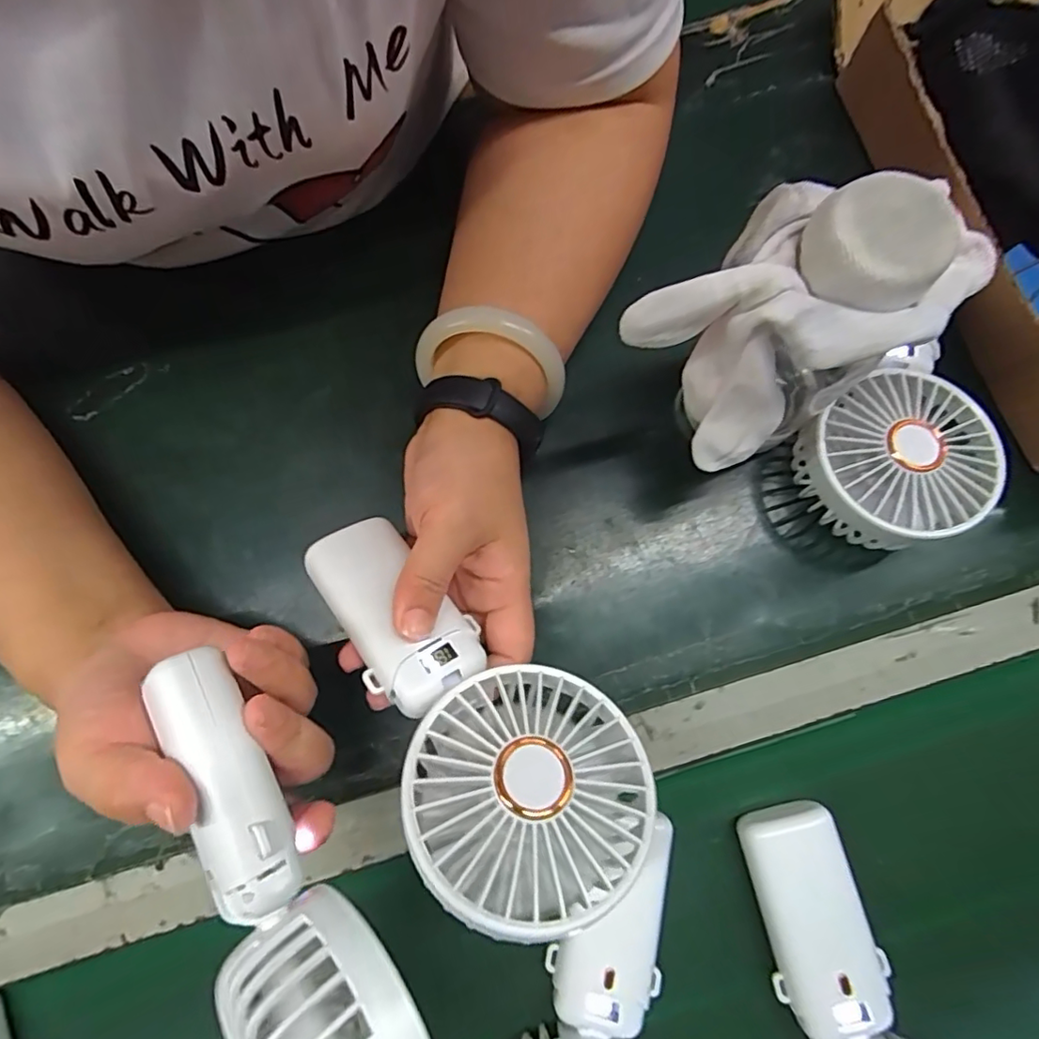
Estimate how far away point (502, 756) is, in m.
0.208
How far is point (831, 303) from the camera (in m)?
0.194
